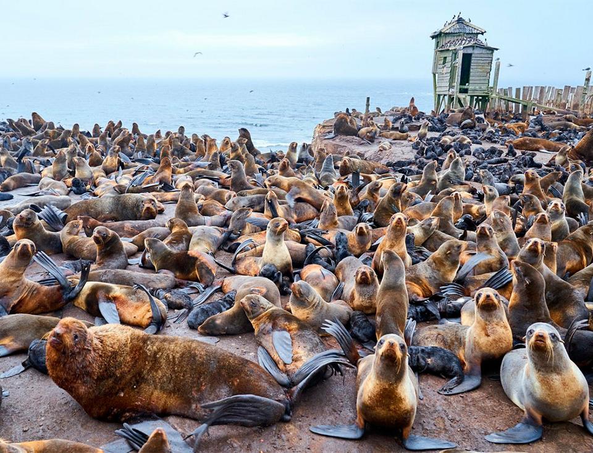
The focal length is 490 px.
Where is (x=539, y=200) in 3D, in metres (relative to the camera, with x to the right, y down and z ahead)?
(3.80, -0.41, 7.64)

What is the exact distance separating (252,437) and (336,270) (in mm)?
2771

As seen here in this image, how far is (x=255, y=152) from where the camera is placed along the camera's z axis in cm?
1616

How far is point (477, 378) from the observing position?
3770 millimetres

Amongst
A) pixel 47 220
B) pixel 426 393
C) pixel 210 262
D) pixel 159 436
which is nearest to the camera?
pixel 159 436

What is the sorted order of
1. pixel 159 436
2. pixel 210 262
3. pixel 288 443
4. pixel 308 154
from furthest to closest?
1. pixel 308 154
2. pixel 210 262
3. pixel 288 443
4. pixel 159 436

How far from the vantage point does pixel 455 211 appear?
24.5 ft

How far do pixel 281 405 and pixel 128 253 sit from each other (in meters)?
3.81

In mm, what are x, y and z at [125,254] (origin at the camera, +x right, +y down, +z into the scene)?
(-2038, 330, 5812)

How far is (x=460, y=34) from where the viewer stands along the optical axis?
99.5 feet

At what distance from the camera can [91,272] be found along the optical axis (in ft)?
17.2

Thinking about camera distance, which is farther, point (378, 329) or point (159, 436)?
point (378, 329)

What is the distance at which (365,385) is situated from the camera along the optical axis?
3.24 metres

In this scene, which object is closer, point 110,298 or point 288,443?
point 288,443

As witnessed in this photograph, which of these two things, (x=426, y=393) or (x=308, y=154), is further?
(x=308, y=154)

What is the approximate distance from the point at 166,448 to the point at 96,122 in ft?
175

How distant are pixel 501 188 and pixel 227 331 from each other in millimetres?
7011

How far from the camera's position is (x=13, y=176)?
34.2 ft

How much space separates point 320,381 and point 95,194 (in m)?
7.22

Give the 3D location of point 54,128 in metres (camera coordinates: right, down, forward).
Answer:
(-9.56, -3.87, 19.28)

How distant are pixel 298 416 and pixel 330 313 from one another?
1.28 m

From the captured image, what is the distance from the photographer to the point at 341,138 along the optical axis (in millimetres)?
19469

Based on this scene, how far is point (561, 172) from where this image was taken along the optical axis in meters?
9.87
